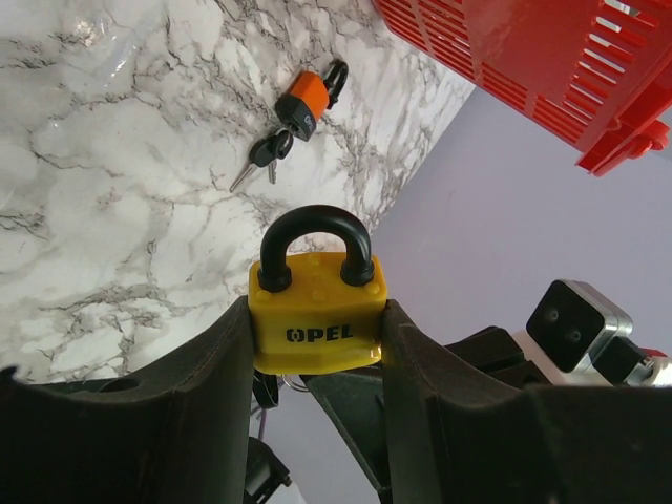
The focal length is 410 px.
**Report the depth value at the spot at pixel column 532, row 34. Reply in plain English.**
It's roughly 0.227 m from the lens.

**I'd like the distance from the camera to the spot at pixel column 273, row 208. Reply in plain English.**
0.424 m from the camera.

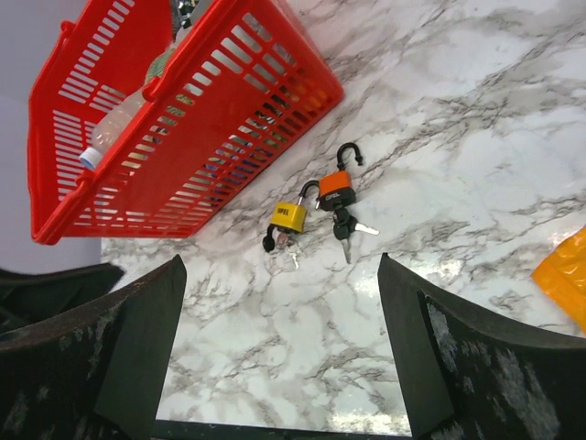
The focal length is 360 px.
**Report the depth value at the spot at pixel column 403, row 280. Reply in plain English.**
It's roughly 0.118 m from the lens.

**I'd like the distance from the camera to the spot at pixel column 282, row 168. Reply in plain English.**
0.554 m from the camera.

